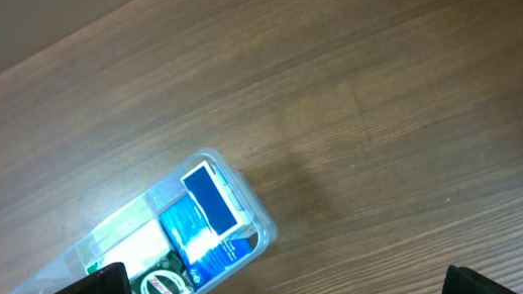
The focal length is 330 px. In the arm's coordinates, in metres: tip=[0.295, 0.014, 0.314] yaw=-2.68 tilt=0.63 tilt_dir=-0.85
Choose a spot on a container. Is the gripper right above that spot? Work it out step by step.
Container: pixel (134, 237)
Where the gripper would land: (343, 231)
Gap right in the image ≈ -0.272 m
Gap up in the image ≈ -0.011 m
Image right, in the arm's axes = (cos(yaw), sin(yaw)) = (cos(-2.68), sin(-2.68)) = (-0.895, -0.445)
Image up, in the arm's axes = (-sin(yaw), cos(yaw)) = (0.445, -0.895)
Move = gap right × image right + gap up × image up = -0.272 × (-0.895, -0.445) + (-0.011) × (0.445, -0.895) = (0.239, 0.131) m
Target = tip + move = (0.295, 0.014) + (0.239, 0.131) = (0.534, 0.145) m
Distance to move = √(0.239² + 0.131²) = 0.273 m
Lined up (within 0.02 m)? 0.273 ≥ 0.02, so no
